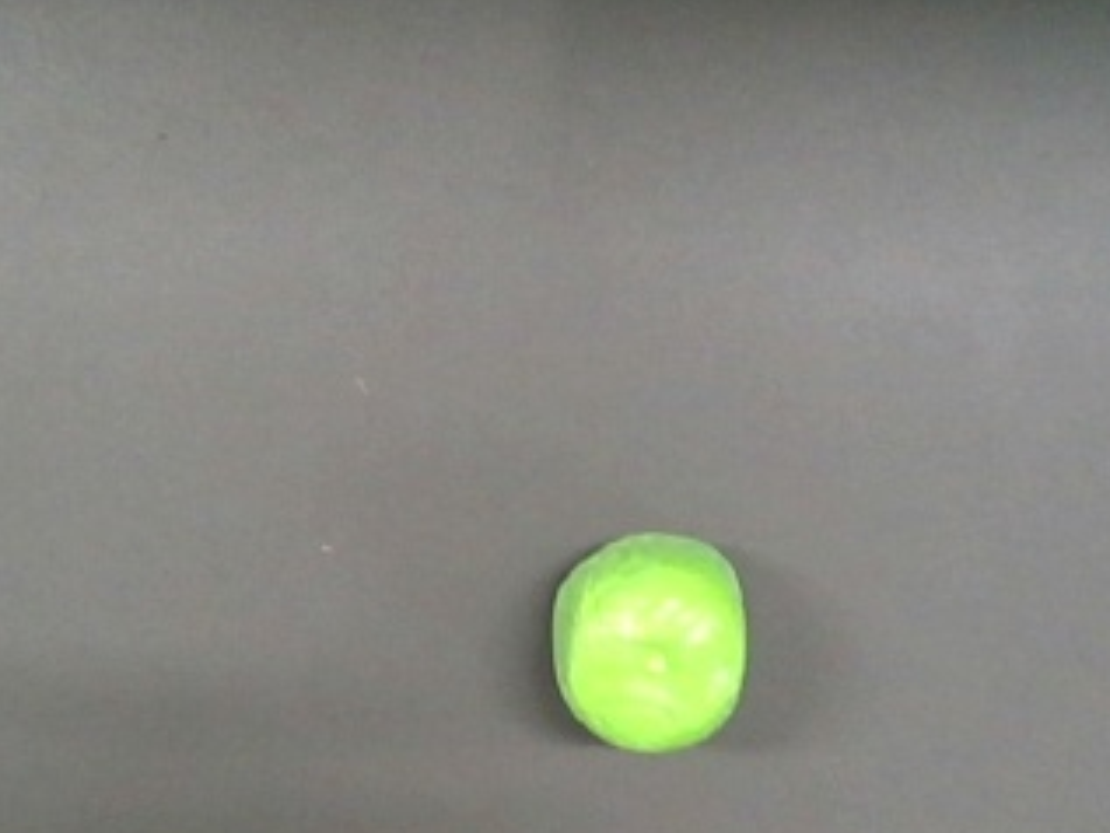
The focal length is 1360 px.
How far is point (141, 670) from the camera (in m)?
0.529
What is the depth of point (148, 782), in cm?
53.5
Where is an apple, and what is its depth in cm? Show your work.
Position in the image: (649, 645)
Endpoints: (649, 533), (649, 754)
Apparent size = 754 - 533 = 221 px
Real size ≈ 7.6 cm
Distance = focal length · real size / apparent size = 1360 · 7.6 / 221 = 46.8 cm
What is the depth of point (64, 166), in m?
0.504
